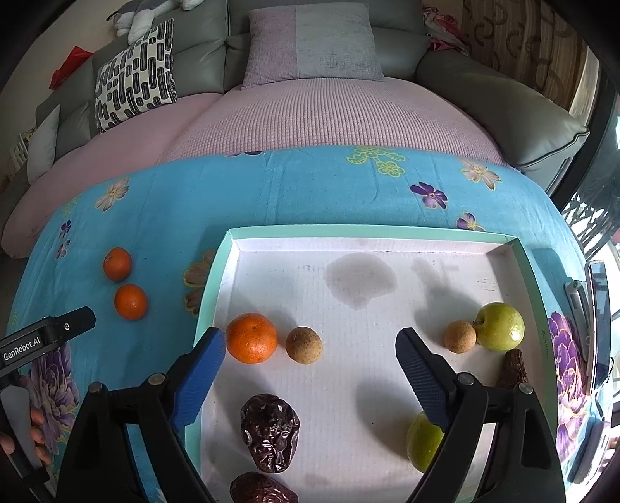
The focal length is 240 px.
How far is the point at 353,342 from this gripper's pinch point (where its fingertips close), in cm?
5.3

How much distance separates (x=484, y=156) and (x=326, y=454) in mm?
518

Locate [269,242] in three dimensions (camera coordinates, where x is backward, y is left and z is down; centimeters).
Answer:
(-20.1, 3.4, -2.1)

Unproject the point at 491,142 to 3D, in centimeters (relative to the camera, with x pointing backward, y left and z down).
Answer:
(-34.3, -39.0, -26.4)

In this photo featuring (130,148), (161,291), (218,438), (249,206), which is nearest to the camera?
(218,438)

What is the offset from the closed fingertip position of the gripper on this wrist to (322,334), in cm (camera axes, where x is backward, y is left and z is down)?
(-4.2, -0.9, 1.4)

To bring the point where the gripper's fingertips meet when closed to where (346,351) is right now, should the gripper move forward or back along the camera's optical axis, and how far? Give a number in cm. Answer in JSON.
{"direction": "forward", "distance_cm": 3.4}

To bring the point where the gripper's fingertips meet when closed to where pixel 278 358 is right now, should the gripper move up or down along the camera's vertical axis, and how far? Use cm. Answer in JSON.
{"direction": "down", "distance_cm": 3.1}

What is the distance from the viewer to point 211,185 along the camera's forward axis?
0.899 ft

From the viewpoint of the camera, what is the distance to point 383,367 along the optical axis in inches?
6.08

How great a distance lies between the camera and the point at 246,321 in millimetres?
149

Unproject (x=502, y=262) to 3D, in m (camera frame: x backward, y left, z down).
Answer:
(-0.192, -0.207, -0.005)

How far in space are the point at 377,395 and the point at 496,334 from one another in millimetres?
100

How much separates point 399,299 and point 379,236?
54 millimetres

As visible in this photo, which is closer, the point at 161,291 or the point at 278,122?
the point at 161,291

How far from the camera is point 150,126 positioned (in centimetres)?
47.0

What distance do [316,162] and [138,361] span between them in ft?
0.98

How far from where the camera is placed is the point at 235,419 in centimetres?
13.9

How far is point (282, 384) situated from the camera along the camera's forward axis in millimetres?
153

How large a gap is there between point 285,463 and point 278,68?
0.76m

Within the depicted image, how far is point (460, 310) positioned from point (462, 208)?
13.6 cm

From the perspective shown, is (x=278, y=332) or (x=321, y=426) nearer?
(x=321, y=426)

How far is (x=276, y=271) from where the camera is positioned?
0.658ft

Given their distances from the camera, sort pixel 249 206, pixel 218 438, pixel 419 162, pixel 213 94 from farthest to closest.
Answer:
pixel 213 94 > pixel 419 162 > pixel 249 206 > pixel 218 438

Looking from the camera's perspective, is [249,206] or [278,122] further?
[278,122]

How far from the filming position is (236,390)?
150 mm

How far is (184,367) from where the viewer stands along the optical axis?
77 mm
